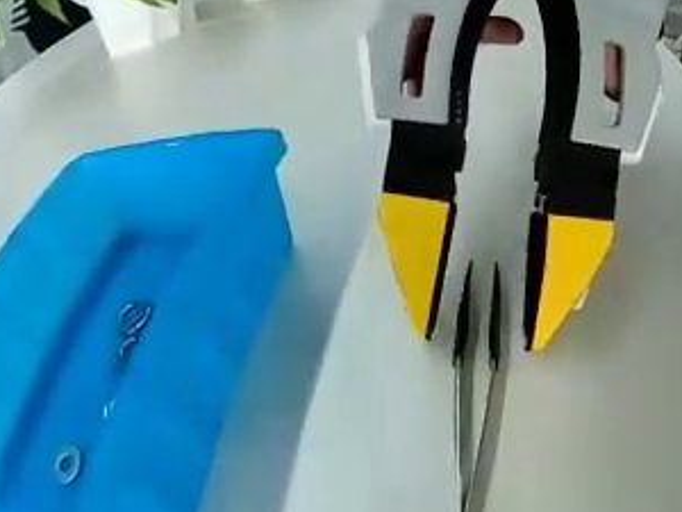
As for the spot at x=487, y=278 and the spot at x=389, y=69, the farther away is the spot at x=487, y=278.
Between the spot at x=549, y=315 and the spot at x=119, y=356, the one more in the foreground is the spot at x=549, y=315.
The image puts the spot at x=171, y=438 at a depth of 122 mm.
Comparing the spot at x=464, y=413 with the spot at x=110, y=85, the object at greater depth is the spot at x=110, y=85.
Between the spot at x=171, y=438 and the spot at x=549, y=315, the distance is 116 mm.
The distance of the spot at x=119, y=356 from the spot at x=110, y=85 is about 419 mm.
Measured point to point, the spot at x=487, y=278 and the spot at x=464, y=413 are 59 mm apart.
